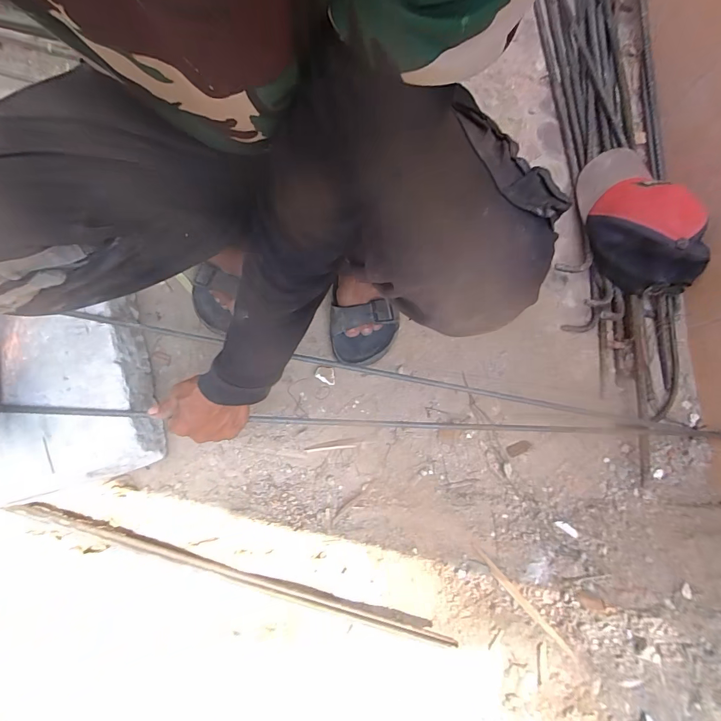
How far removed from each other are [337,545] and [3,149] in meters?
0.527

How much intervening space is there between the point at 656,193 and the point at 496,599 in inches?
24.69

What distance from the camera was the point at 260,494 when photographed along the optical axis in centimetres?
54.1

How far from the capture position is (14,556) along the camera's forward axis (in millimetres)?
494

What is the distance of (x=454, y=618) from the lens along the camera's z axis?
1.572 ft

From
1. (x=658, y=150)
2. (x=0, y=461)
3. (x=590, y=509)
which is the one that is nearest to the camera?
(x=0, y=461)

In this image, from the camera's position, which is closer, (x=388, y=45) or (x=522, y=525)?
(x=388, y=45)

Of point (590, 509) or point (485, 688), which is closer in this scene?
point (485, 688)

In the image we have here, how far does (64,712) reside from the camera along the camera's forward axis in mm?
440

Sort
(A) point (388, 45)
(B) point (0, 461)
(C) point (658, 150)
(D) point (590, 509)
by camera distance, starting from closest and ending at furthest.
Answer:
(A) point (388, 45), (B) point (0, 461), (D) point (590, 509), (C) point (658, 150)

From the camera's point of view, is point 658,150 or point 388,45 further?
point 658,150

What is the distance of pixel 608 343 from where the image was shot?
0.600m

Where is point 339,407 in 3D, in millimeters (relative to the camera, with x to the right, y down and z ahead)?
(-34, 75, 581)

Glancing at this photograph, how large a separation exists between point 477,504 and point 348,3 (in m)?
0.567

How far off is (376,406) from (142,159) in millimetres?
423

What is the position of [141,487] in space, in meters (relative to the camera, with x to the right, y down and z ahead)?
(-0.324, 0.189, 0.540)

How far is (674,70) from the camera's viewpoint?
64.0 centimetres

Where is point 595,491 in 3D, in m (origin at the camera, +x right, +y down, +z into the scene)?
(0.361, 0.201, 0.560)

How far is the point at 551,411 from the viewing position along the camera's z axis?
0.578 meters

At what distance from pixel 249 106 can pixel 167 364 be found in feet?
1.499

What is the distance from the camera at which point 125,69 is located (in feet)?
0.818

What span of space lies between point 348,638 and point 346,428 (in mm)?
271

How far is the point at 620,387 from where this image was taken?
586 millimetres
